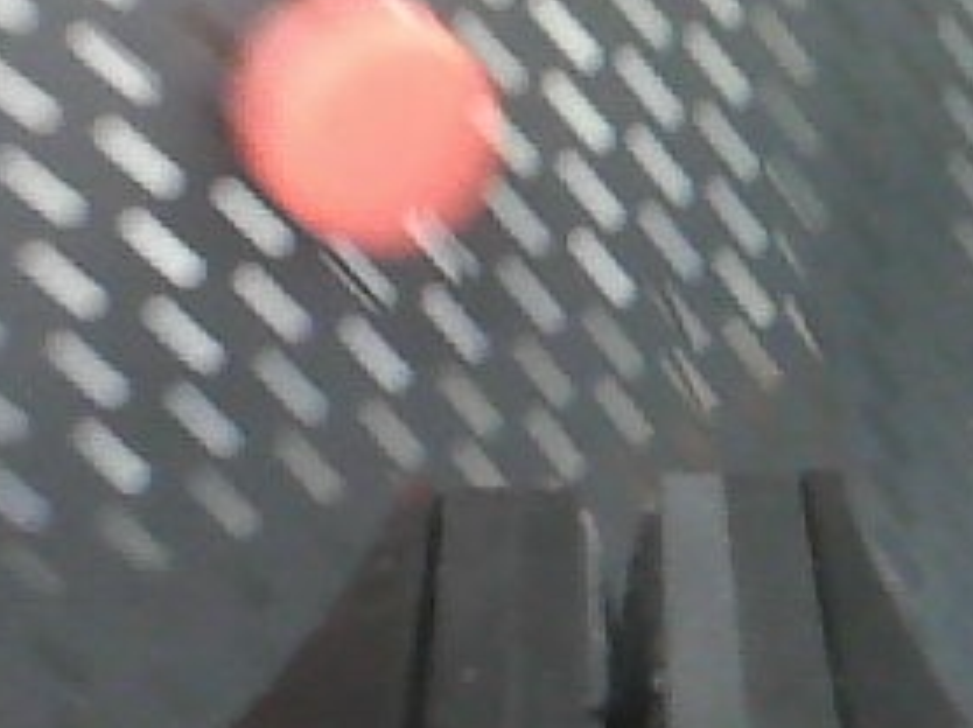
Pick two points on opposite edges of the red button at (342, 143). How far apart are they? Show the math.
Physical size ≈ 3.9 cm
Opposite edges: (280, 206), (453, 33)
Size in pixels = √((453 − 280)² + (206 − 33)²) = 245 px
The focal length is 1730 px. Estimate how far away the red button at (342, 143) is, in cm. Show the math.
Distance from the camera = focal length × physical size ÷ size in pixels = 1730 × 3.9 ÷ 245 = 27.5 cm
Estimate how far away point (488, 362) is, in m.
0.320
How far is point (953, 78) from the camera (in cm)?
36.8
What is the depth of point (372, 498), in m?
0.312
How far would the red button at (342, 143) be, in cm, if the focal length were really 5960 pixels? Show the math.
Distance from the camera = focal length × physical size ÷ size in pixels = 5960 × 3.9 ÷ 245 = 94.9 cm
